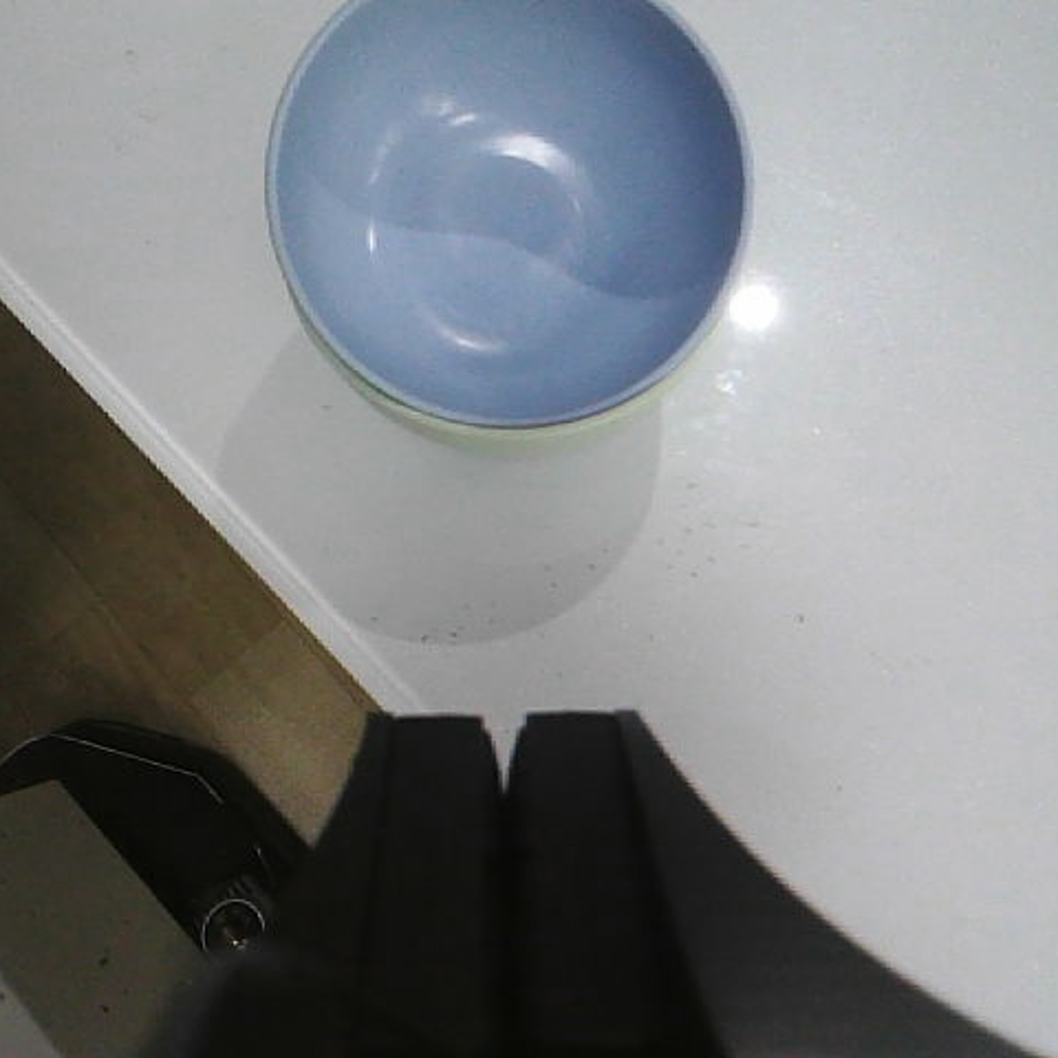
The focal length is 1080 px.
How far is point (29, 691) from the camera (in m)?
1.050
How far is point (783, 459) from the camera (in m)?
0.356
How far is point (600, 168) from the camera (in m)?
0.350
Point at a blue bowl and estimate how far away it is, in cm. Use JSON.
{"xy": [508, 177], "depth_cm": 35.7}
